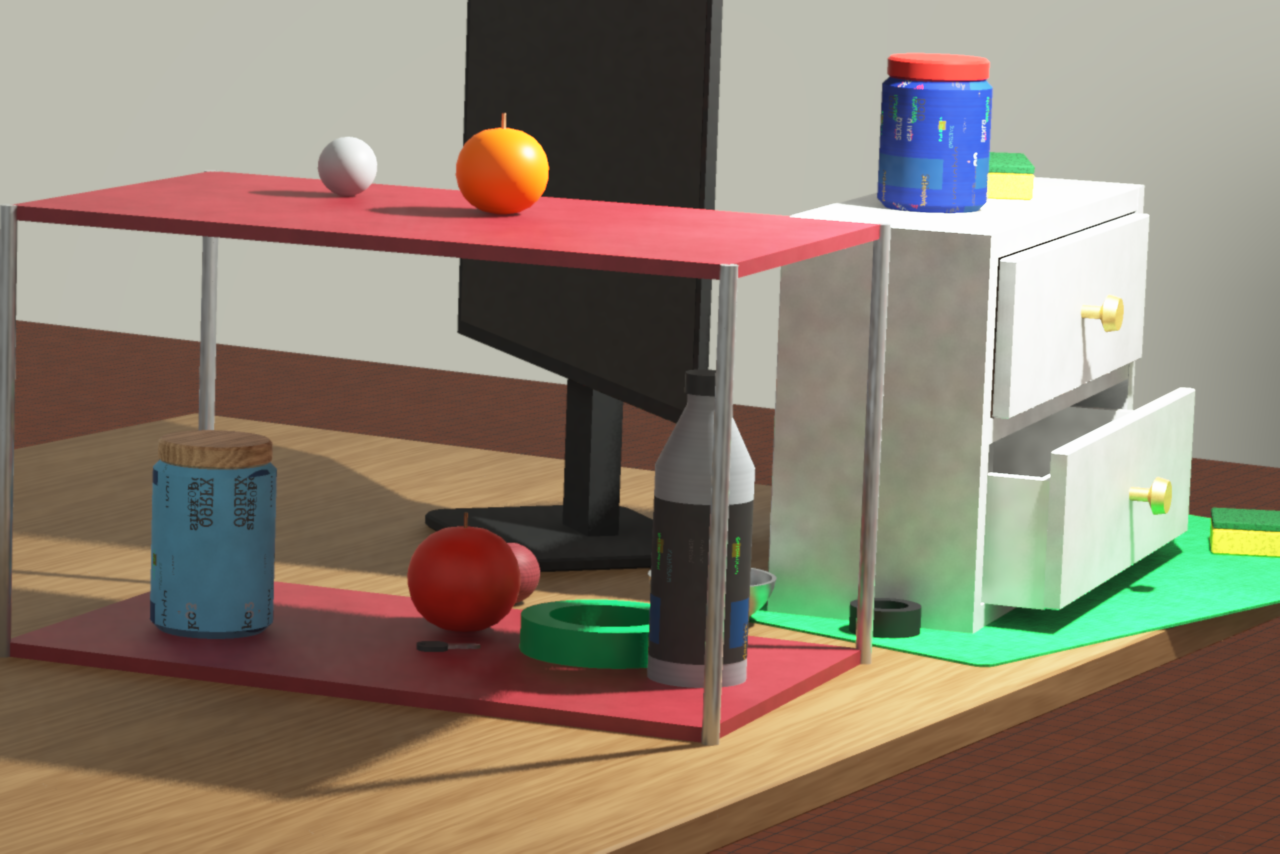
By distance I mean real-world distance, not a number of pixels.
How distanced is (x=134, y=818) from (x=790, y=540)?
769mm

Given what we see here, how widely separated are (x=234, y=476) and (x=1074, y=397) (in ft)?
2.293

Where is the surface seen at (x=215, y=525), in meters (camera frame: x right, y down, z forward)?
(-0.281, 0.065, 3.056)

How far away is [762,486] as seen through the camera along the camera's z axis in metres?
3.821

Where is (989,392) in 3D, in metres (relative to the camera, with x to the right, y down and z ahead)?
(0.243, -0.024, 3.210)

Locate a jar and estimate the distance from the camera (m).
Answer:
(213, 534), 3.057 m

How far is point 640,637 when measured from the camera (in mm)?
3027

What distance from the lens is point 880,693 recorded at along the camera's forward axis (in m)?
3.026

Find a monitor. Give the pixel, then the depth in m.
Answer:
(592, 328), 3.456 m

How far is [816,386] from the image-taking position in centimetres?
324.1

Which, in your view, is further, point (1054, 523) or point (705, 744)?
point (1054, 523)

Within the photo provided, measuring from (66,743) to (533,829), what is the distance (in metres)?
0.336

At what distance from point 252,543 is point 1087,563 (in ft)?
2.017

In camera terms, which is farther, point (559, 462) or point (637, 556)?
point (559, 462)

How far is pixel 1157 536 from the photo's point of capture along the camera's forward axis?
347.3 cm

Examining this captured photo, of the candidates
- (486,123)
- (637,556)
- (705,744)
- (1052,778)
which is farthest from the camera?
(1052,778)

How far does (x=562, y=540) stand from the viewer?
348.3 centimetres

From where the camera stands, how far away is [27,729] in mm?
2830

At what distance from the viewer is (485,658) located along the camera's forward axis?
3043mm
